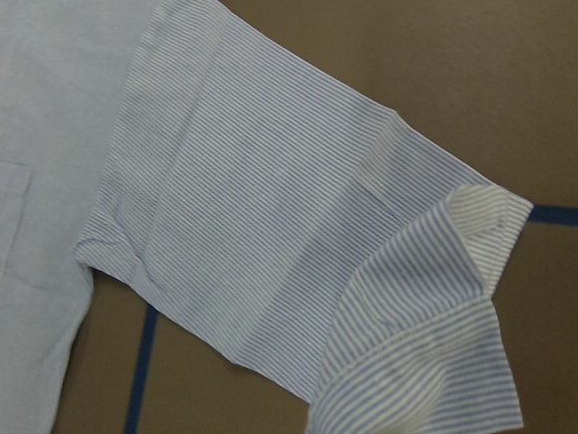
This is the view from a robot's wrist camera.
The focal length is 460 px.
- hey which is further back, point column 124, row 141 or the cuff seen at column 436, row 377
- point column 124, row 141
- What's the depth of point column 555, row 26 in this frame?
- about 27.1 centimetres
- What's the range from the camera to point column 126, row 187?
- about 32.9 centimetres
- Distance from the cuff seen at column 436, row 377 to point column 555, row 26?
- about 21.5 centimetres
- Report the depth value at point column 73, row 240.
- about 33.0 centimetres
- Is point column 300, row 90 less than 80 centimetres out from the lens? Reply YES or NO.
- YES
